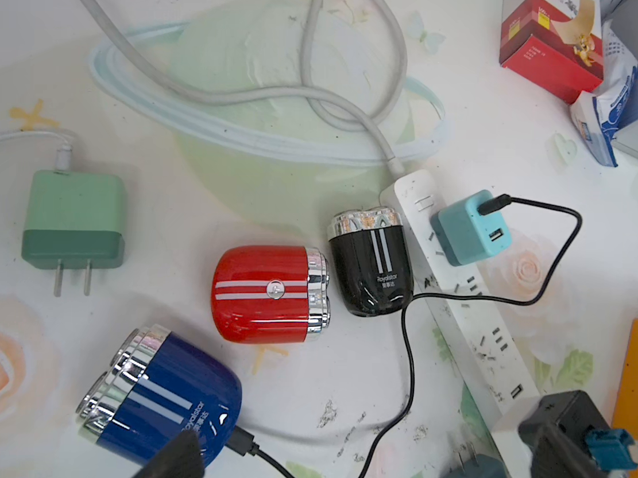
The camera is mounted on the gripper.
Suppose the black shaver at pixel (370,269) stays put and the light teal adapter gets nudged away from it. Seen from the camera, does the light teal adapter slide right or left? right
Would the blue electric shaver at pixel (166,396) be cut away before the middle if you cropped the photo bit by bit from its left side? yes
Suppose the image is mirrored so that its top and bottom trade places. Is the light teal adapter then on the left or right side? right
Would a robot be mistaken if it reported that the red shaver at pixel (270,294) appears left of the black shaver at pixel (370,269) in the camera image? no
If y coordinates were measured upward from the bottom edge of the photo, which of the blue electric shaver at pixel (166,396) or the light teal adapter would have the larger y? the light teal adapter
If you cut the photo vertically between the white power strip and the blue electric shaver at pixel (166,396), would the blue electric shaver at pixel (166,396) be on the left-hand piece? yes
